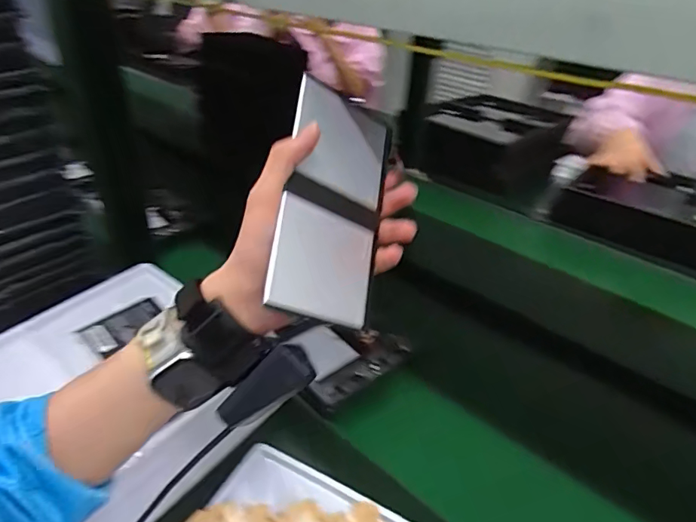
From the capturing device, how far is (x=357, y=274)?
34.4cm

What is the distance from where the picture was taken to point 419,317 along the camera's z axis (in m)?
0.715

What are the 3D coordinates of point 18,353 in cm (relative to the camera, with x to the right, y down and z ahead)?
(-36.2, 10.1, 51.1)

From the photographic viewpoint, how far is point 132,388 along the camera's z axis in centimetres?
31.3

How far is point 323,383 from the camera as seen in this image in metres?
0.559

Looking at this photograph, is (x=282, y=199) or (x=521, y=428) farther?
(x=521, y=428)

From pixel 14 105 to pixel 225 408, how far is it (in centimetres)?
50.0

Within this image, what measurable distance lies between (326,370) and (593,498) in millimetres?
342

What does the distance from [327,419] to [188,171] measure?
3.168 ft

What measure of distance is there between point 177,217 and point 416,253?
17.85 inches

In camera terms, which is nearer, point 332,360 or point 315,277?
point 315,277

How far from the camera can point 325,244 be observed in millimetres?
329

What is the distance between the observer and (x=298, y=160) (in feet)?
1.020

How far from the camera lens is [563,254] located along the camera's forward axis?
3.313ft

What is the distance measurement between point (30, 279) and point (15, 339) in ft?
0.562

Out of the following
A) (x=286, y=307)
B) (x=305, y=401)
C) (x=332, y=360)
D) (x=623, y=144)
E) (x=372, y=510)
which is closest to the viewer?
(x=286, y=307)

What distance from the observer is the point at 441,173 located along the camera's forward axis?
1.130 m

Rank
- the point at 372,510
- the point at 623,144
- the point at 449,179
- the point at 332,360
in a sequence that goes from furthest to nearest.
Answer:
the point at 449,179 → the point at 623,144 → the point at 332,360 → the point at 372,510

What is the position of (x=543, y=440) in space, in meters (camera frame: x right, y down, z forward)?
(0.278, 0.256, 0.686)

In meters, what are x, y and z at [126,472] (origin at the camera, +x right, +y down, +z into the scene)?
(-0.191, 0.182, 0.405)

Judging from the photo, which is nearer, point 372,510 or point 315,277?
point 315,277

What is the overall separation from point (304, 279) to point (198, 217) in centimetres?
60.3

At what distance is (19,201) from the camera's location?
0.604m
